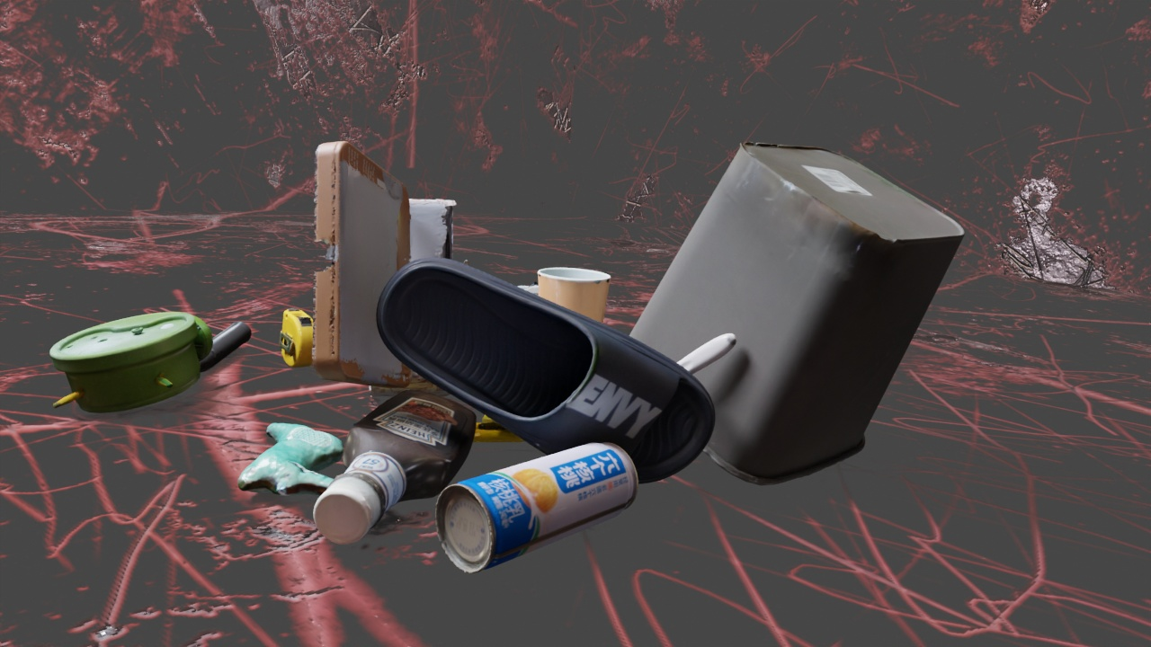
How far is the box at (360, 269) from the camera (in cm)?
71.3
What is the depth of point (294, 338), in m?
0.871
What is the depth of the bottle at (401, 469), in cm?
58.2
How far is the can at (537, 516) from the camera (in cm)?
52.7
